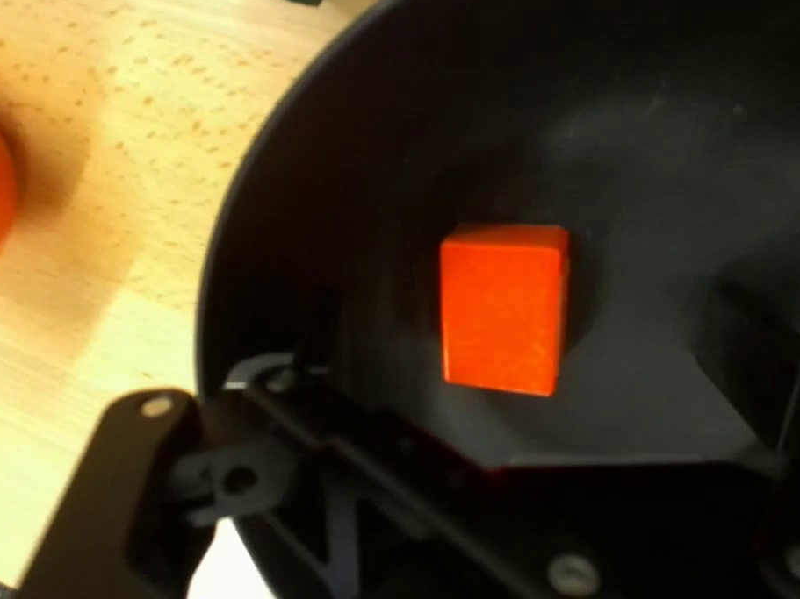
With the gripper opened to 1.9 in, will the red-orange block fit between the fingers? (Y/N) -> Y
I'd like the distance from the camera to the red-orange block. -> about 6 in
